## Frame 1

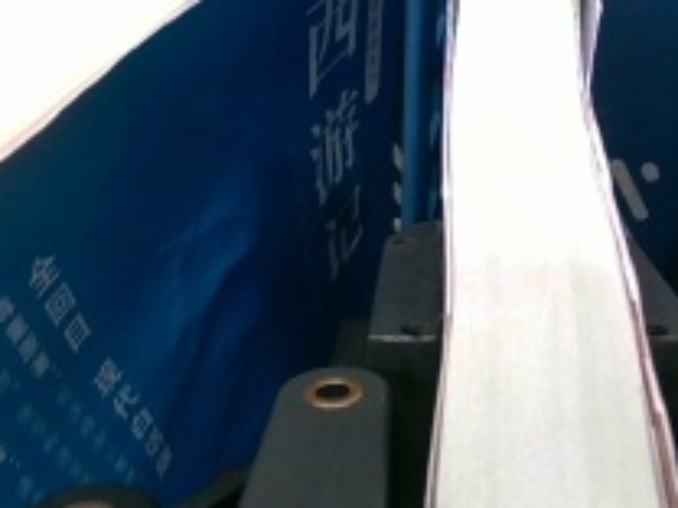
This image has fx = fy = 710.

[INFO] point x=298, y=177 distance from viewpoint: 0.168 m
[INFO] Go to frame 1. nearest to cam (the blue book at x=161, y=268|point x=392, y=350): point x=392, y=350
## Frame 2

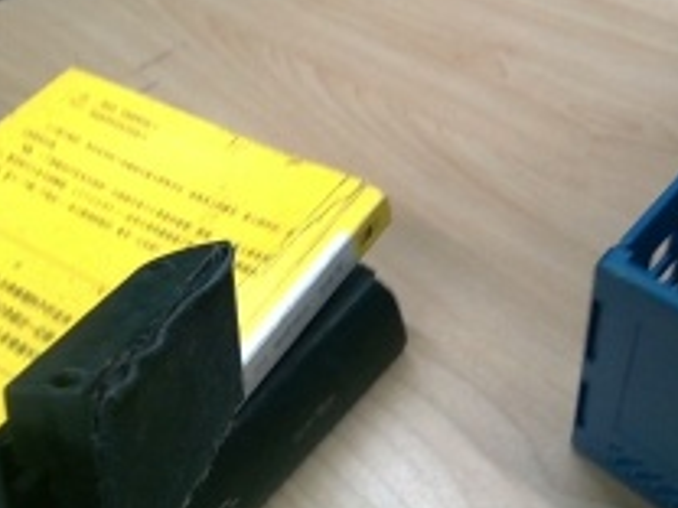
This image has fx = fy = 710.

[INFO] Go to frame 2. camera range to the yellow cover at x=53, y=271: 0.225 m
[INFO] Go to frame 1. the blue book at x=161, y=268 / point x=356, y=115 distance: 0.082 m
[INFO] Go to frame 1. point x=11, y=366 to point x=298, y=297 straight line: 0.093 m
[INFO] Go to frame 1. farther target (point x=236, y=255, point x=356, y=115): point x=356, y=115
